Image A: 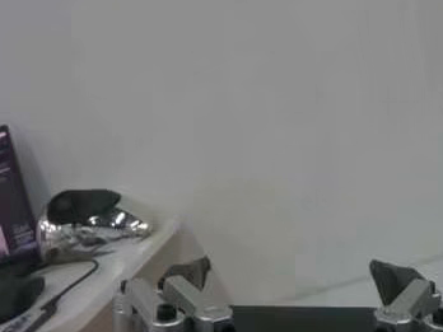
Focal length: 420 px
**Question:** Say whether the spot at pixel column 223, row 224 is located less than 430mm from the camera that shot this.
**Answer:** No.

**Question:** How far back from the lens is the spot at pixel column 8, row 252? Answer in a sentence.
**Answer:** That's 830mm.

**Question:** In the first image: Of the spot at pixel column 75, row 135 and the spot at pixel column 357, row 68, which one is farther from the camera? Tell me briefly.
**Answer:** The spot at pixel column 75, row 135.

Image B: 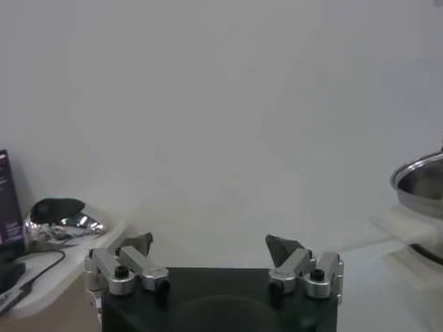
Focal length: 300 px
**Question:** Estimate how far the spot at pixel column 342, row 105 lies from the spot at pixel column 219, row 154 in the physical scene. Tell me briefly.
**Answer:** Estimated: 287mm.

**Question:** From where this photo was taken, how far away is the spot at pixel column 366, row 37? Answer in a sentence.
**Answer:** The spot at pixel column 366, row 37 sits about 636mm away.

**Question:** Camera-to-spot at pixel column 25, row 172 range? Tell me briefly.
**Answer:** Looks like 722mm.

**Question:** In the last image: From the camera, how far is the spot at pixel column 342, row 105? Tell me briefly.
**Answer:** Somewhere near 659mm.

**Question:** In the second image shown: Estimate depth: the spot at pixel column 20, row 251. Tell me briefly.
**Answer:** Roughly 674mm from the viewpoint.

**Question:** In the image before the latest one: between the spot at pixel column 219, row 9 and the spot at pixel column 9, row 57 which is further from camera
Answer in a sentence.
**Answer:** The spot at pixel column 9, row 57, it's more distant.

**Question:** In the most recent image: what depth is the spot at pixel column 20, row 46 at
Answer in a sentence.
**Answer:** The depth is 680mm.

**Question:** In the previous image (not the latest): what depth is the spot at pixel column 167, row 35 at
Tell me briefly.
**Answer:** 715mm from the camera.

